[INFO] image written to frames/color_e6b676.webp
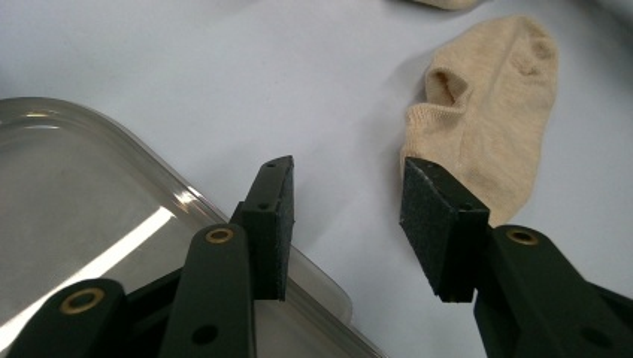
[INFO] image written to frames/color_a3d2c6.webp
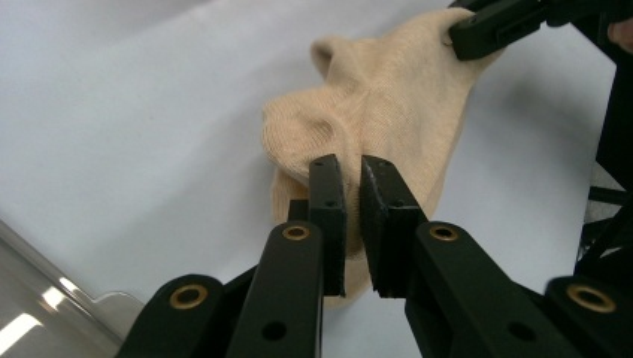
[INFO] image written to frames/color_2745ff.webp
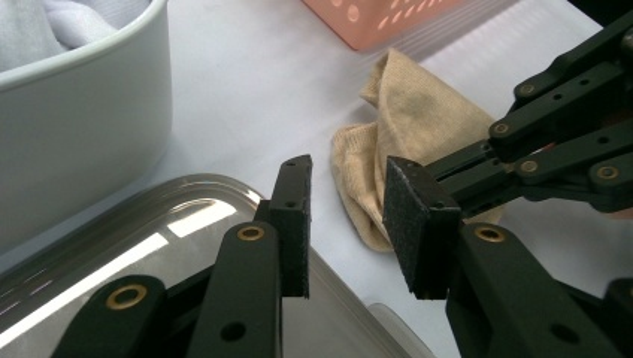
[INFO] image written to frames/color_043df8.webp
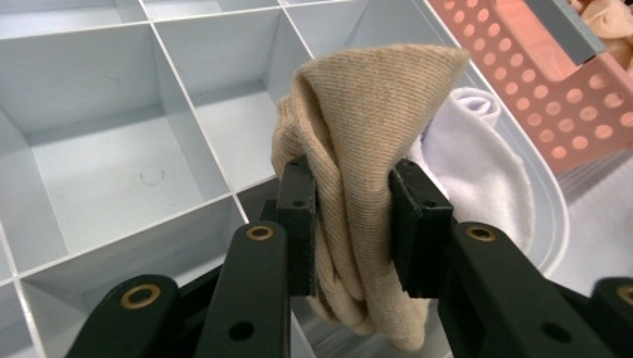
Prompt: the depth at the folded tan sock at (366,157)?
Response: 3.3 in.

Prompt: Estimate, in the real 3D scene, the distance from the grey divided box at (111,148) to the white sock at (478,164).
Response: 6.6 in.

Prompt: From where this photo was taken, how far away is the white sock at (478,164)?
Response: 5.0 in.

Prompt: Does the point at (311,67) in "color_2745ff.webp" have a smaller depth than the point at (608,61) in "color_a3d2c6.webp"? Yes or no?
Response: Yes.

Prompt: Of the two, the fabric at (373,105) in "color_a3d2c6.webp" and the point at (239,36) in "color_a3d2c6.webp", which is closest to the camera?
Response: The fabric at (373,105) in "color_a3d2c6.webp".

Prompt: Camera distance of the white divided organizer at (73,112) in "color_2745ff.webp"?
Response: 3.2 in.

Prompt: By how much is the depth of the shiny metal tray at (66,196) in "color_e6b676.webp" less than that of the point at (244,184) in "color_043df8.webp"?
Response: 2.7 in.

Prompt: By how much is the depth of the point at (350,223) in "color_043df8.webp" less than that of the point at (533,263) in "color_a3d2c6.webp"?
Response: 3.6 in.

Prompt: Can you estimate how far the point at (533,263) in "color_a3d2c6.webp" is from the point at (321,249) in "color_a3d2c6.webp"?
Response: 6.7 in.

